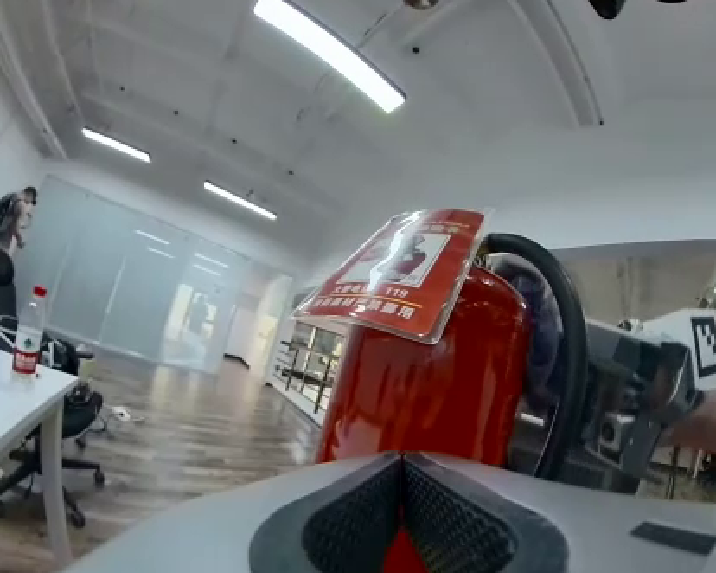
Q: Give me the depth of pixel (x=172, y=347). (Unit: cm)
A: 427.8 cm
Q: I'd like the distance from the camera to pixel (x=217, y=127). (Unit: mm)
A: 3810 mm
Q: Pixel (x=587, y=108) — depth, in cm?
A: 155.5 cm
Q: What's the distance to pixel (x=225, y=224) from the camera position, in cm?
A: 506.9 cm
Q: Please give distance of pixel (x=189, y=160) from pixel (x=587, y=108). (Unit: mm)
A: 5956 mm
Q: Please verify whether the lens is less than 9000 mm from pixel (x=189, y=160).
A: Yes
